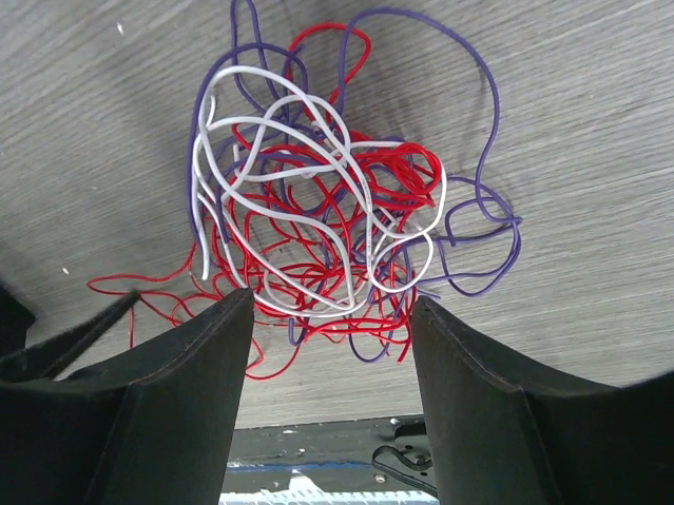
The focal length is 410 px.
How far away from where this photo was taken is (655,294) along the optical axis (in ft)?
0.679

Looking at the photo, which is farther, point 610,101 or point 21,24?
point 21,24

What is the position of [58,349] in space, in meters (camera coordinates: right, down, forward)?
(-0.131, 0.046, 0.192)

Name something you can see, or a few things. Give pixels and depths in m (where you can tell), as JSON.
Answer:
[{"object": "black strip", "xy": [315, 447], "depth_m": 0.355}, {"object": "cables", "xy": [315, 210]}]

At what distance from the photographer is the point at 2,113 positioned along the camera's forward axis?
21.1 cm

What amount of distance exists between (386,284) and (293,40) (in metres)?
0.127

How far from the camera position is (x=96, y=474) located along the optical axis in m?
0.059

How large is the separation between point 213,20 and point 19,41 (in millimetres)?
96

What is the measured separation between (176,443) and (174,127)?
0.529 feet

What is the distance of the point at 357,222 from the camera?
20.6 cm

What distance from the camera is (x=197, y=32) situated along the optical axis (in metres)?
0.171

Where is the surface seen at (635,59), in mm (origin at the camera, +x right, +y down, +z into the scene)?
(110, -71, 150)

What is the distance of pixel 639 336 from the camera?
0.736 ft

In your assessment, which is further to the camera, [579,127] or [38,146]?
[38,146]

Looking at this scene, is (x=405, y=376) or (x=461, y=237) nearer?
(x=461, y=237)

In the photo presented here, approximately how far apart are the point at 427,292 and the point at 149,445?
181 mm

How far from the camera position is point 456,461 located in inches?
3.65

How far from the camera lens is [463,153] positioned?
0.182m
